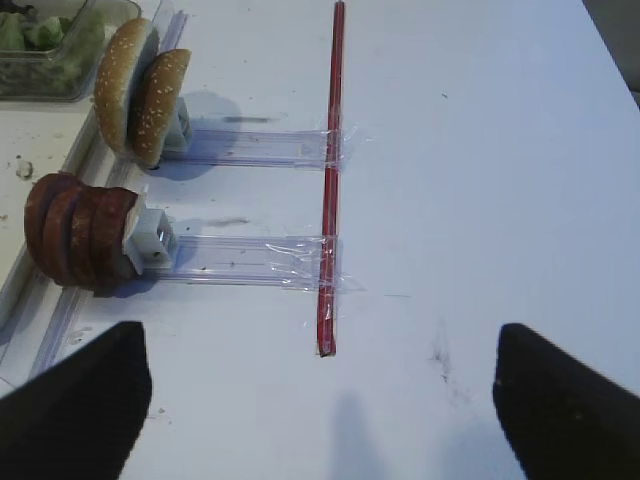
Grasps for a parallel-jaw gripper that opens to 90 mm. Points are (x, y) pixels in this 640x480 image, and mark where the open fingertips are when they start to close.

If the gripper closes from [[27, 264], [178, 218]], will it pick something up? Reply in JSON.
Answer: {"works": true}

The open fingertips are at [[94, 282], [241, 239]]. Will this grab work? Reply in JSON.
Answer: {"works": false, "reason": "finger_hits_object"}

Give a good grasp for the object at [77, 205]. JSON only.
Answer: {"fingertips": [[28, 274], [169, 202]]}

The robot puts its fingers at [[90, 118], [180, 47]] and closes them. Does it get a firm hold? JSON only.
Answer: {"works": true}

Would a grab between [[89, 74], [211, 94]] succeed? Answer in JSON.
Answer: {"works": true}

